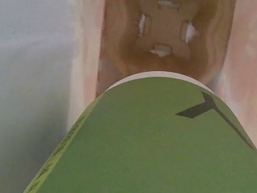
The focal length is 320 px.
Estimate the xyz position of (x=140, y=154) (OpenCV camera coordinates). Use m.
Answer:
(0.003, 0.012, 0.065)

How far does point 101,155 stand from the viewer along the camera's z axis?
2.69 inches

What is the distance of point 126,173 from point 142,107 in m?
0.03

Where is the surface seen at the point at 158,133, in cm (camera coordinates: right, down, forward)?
(0.7, 0.9, 7.3)

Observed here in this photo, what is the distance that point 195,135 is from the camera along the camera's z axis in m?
0.07

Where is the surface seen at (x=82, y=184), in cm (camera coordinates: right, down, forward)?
(-0.9, 1.7, 6.0)

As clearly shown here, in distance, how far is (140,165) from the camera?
62 mm

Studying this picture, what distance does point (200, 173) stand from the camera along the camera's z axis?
0.191 feet

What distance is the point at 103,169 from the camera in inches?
2.47

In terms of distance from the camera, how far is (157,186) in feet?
0.18

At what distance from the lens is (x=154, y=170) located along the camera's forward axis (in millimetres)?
59

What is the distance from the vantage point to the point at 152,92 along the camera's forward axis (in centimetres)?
9.5

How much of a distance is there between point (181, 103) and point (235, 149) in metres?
0.02

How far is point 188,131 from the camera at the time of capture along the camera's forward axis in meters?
0.07
